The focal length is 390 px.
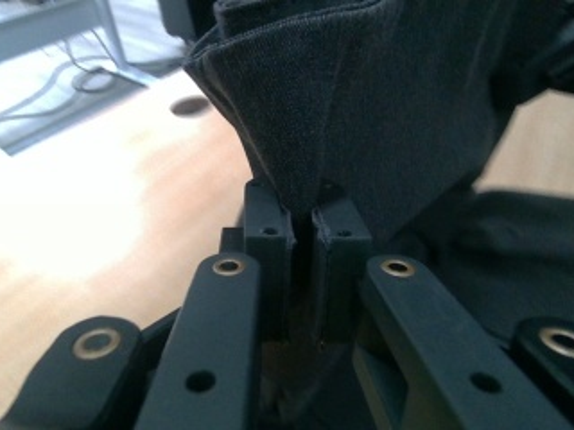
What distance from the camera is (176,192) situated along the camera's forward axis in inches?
13.67

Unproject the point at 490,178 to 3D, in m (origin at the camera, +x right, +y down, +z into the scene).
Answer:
(0.178, -0.032, 0.350)

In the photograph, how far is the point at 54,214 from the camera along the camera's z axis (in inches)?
13.03

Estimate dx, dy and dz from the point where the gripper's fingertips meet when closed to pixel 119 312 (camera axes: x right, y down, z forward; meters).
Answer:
(-0.119, 0.065, 0.149)

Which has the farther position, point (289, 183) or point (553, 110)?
point (553, 110)

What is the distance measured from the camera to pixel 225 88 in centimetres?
9.1

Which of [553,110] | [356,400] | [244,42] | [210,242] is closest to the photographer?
[244,42]

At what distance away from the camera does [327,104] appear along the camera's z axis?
0.324ft

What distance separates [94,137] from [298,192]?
0.392m

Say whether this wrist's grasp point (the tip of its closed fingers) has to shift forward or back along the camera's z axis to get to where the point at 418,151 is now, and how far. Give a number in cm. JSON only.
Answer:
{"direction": "forward", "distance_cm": 5.7}

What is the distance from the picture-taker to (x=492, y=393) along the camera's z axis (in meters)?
0.051

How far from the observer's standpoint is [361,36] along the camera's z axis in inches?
3.79

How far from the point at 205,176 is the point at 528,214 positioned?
0.270 meters

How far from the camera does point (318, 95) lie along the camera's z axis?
3.75 inches

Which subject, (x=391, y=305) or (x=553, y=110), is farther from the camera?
(x=553, y=110)

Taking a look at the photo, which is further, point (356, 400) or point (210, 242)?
point (210, 242)

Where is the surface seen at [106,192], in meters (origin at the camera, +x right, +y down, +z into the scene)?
(-0.166, -0.021, 0.350)

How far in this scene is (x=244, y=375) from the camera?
50 millimetres

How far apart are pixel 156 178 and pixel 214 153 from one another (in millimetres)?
62

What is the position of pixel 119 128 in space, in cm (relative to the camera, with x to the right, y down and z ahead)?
(-18.9, -9.8, 42.8)

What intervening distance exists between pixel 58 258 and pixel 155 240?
76 mm

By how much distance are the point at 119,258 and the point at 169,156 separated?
13.1 cm

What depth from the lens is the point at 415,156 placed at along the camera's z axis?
0.167 m

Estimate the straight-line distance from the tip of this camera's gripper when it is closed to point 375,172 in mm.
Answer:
49

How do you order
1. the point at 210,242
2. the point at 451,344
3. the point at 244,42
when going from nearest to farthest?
the point at 451,344
the point at 244,42
the point at 210,242

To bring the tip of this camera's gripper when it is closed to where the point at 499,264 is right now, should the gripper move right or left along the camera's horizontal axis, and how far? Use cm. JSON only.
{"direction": "right", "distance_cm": 14.5}

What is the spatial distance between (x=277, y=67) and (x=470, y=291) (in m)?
0.234
